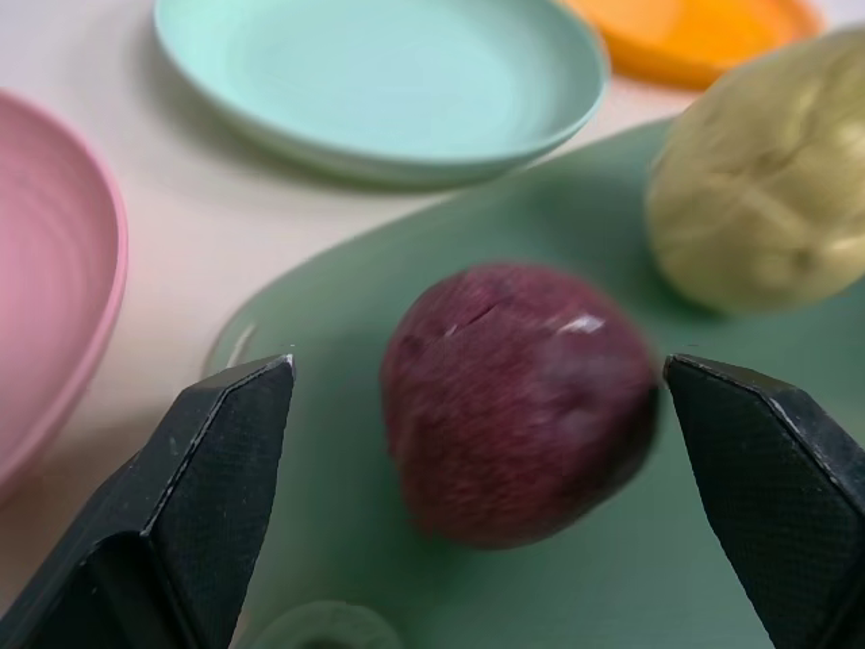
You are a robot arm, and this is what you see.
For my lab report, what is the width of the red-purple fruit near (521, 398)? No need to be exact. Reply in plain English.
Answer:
Close to 5 centimeters.
